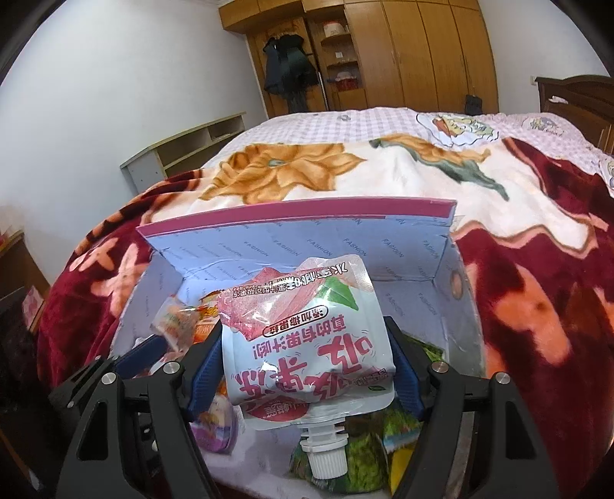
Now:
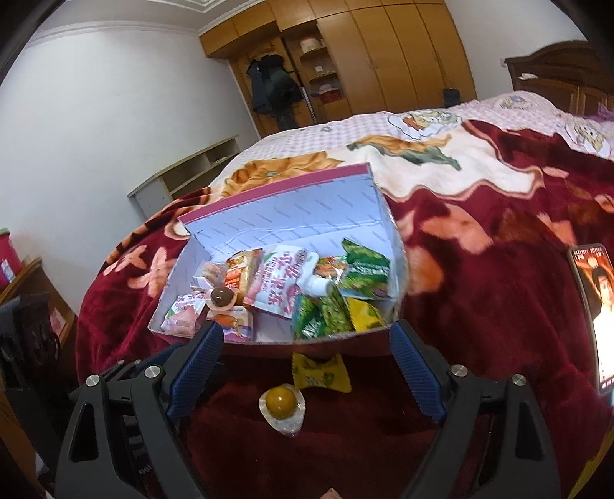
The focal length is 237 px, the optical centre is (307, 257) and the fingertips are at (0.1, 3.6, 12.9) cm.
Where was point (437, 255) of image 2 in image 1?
[508, 356]
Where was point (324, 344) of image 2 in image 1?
out of view
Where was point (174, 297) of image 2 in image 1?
[130, 340]
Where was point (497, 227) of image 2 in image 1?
[564, 308]
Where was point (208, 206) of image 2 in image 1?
[176, 219]
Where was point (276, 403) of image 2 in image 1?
out of view
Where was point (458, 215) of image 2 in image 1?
[533, 290]
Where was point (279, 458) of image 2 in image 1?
out of view
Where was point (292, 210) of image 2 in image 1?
[303, 245]
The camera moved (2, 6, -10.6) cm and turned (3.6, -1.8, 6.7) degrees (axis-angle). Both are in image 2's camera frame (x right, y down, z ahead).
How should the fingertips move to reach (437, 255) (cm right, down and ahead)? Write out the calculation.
In image 1: (508, 356)
Lens distortion: too large to triangulate
Depth by eye ≈ 19.9 cm
Right of the camera ≈ 12.2 cm
Down from the camera ≈ -0.2 cm
Offset = (right, down, depth) - fingertips = (12.2, -0.2, 19.9) - (0.1, 3.6, 12.9) = (12.1, -3.8, 7.0) cm
If I closed now, would that point be between the fingertips? no
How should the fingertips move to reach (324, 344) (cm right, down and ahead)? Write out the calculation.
In image 1: out of view, so can't triangulate
Depth by eye ≈ 16.0 cm
Right of the camera ≈ 1.2 cm
Down from the camera ≈ 6.2 cm
Offset = (right, down, depth) - fingertips = (1.2, 6.2, 16.0) - (0.1, 3.6, 12.9) = (1.1, 2.6, 3.1) cm
If I closed now, would that point be between the fingertips? no
